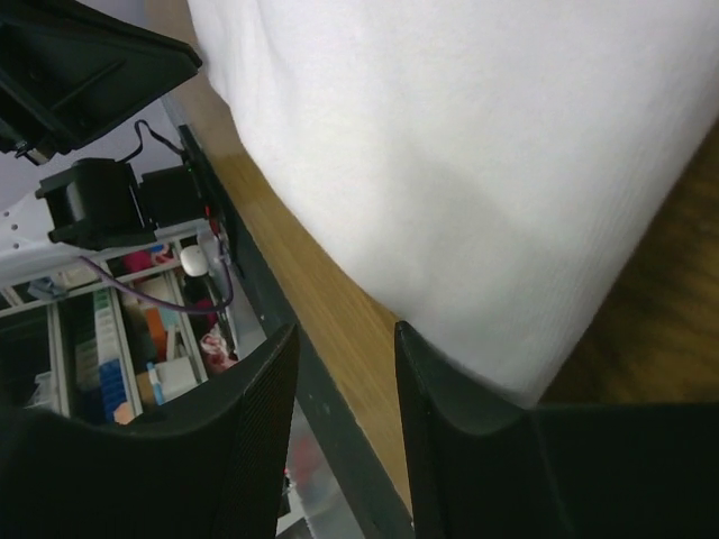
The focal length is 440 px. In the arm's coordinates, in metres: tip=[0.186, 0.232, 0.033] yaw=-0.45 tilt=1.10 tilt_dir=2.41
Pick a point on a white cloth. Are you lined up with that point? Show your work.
White cloth: at (480, 154)
Where the gripper would land if it went straight down: (380, 316)
Offset right in the image ≈ 0.039 m
Offset up in the image ≈ 0.072 m
Image right, in the arm's axes = (cos(yaw), sin(yaw)) = (cos(-0.45), sin(-0.45)) = (0.900, -0.435)
Image up, in the arm's axes = (-sin(yaw), cos(yaw)) = (0.435, 0.900)
Move = offset right * image right + offset up * image up = 0.039 * (0.900, -0.435) + 0.072 * (0.435, 0.900) = (0.066, 0.048) m
New position = tip + move = (0.186, 0.232) + (0.066, 0.048) = (0.252, 0.280) m
Distance to move = sqrt(0.066^2 + 0.048^2) = 0.082 m
Lined up (within 0.02 m)? 0.082 >= 0.02, so no
